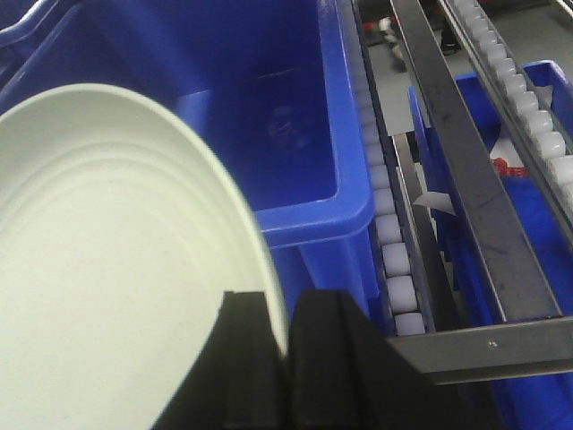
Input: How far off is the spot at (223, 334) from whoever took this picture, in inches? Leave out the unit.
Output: 3.8
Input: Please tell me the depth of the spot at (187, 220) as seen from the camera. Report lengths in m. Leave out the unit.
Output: 0.158
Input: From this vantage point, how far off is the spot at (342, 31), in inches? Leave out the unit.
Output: 14.4
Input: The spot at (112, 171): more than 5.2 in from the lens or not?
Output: yes
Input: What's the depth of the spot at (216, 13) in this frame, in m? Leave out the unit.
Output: 0.627
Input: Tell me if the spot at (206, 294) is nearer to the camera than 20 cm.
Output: yes
